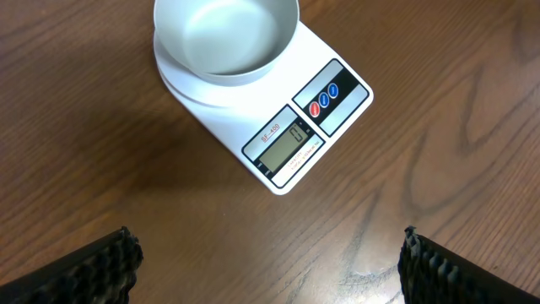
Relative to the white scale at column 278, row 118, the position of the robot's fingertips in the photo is lower.
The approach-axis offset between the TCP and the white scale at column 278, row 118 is 190 mm.
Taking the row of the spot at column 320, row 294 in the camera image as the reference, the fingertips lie above it.
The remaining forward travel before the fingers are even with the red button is 201 mm.
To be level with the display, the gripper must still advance 181 mm.
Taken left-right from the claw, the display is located 21 mm right.
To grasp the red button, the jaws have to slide right.
